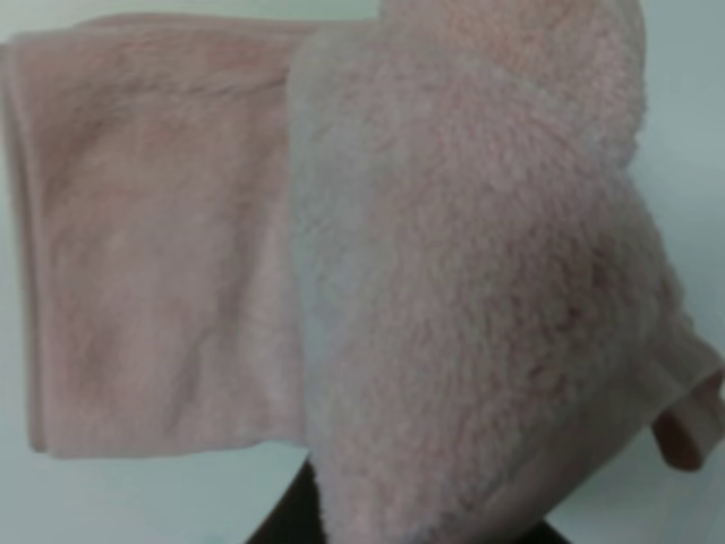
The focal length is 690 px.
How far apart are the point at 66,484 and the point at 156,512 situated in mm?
39

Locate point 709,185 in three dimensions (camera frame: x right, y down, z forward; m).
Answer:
(0.156, -0.040, 0.316)

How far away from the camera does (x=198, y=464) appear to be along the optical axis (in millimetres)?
298

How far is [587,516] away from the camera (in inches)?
13.68

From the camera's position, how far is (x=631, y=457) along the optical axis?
0.343 meters

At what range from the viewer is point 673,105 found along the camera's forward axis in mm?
304

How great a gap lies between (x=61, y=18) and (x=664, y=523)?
14.12 inches

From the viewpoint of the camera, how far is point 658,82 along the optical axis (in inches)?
11.80

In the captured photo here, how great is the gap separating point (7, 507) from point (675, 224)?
1.034 ft

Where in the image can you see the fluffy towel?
(453, 282)

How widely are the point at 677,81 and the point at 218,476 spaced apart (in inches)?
10.35

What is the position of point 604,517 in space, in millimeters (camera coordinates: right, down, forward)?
(120, 122, 349)

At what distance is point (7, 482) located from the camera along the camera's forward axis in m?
0.287

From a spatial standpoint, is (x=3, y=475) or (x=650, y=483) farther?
(x=650, y=483)

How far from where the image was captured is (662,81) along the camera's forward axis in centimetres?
30.0

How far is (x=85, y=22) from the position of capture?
0.252m

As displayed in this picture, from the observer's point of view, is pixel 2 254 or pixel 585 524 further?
pixel 585 524
